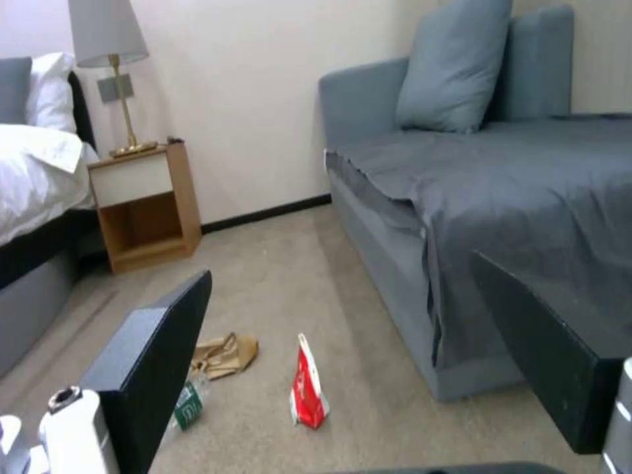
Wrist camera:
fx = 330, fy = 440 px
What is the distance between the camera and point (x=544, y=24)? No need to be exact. ~1.06 meters
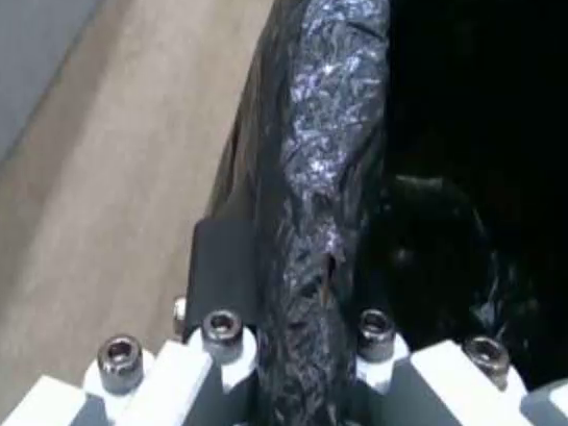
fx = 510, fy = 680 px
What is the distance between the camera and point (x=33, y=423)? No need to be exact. ~0.08 meters
